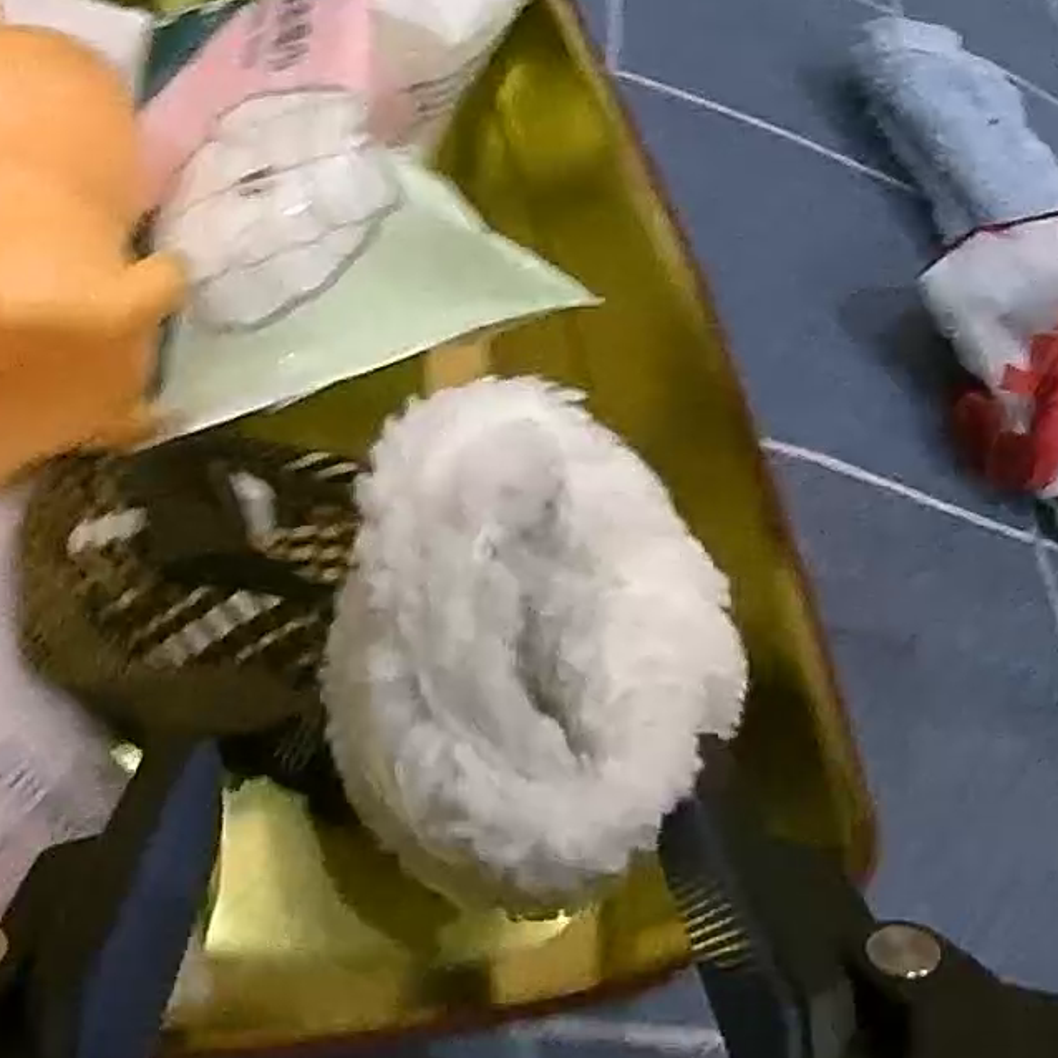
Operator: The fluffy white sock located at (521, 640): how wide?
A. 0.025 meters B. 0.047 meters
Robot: B
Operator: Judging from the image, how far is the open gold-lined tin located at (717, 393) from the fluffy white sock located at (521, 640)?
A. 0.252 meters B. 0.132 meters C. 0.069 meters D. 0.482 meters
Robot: C
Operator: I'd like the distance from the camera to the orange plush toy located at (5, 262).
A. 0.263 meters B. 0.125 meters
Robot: B
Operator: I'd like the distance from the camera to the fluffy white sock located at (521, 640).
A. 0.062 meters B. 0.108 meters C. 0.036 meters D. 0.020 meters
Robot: B
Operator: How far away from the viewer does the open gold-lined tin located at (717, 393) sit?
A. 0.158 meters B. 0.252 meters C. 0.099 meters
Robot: A
